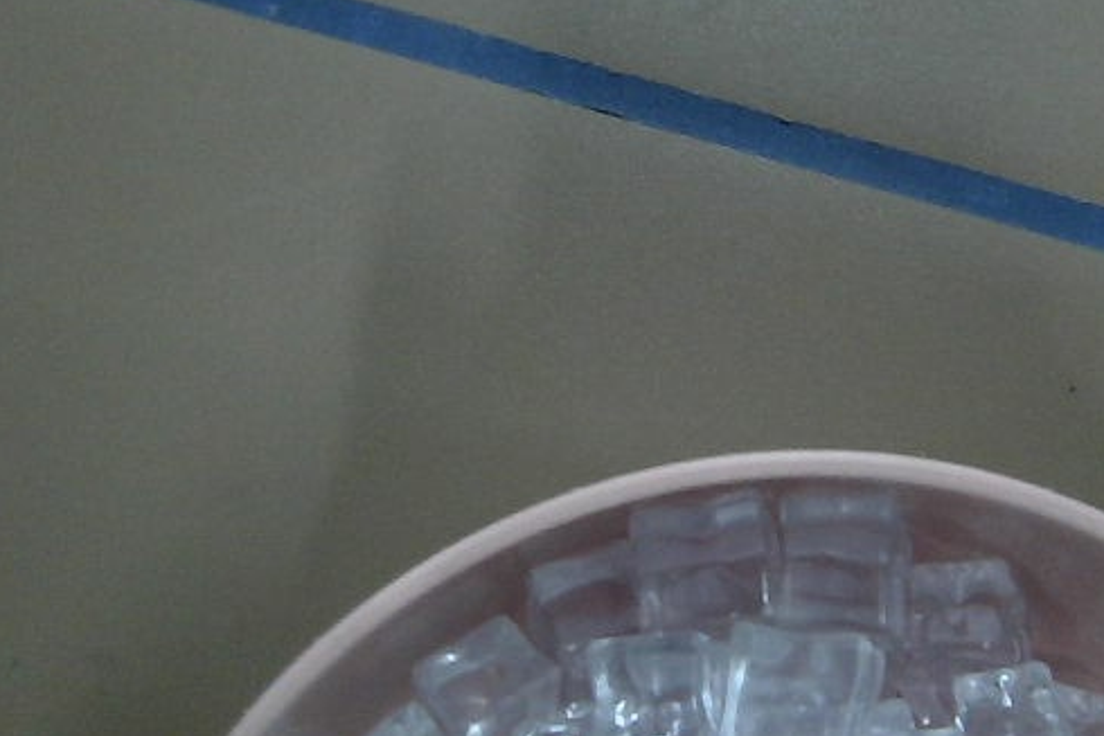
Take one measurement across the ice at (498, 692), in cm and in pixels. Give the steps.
Actual span ≈ 2.3 cm
Edges: (450, 733), (542, 657)
Span in the image = sqrt((542 - 450)^2 + (733 - 657)^2) = 119 px
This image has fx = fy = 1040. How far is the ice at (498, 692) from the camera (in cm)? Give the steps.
Distance from the camera = focal length * actual span / span in the image = 1040 * 2.3 / 119 = 20.1 cm
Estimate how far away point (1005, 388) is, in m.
0.246
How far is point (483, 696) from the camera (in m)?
0.197
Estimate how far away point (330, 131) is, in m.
0.237
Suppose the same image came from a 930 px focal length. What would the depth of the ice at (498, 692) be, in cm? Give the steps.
Distance from the camera = focal length * actual span / span in the image = 930 * 2.3 / 119 = 18.0 cm
